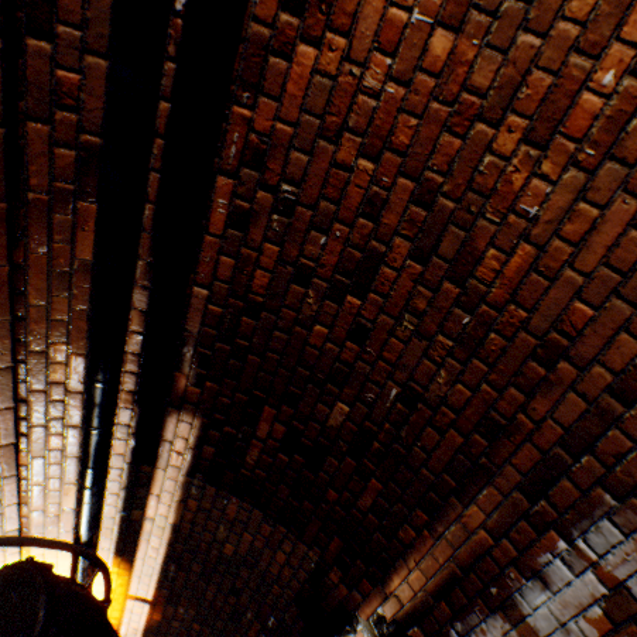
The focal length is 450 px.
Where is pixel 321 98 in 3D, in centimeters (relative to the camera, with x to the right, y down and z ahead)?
(2, -89, 175)

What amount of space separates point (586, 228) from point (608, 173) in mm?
196

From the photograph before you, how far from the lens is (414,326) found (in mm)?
2080

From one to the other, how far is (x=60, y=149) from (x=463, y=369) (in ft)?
6.43

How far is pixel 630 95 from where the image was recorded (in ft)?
4.29

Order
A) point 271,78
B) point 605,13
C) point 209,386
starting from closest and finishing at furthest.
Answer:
point 605,13, point 271,78, point 209,386

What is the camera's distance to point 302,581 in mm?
3354

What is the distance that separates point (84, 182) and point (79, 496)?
5.78ft

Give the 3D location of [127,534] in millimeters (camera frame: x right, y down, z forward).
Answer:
(-1470, 1670, 3838)

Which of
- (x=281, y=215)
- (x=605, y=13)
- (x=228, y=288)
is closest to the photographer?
(x=605, y=13)

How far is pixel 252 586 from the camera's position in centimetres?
377

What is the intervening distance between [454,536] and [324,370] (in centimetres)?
104

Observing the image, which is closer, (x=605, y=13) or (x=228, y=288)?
(x=605, y=13)

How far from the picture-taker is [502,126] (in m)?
1.55

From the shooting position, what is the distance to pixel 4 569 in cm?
227

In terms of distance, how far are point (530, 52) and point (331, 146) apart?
0.81m

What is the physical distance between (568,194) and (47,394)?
2894mm

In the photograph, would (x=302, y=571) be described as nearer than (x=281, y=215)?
No

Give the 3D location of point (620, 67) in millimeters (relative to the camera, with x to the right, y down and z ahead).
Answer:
(961, -798, 1298)

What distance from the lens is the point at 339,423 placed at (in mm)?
2576

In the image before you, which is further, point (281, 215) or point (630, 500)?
point (281, 215)

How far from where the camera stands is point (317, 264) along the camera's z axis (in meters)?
2.16

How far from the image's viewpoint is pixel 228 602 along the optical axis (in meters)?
4.05
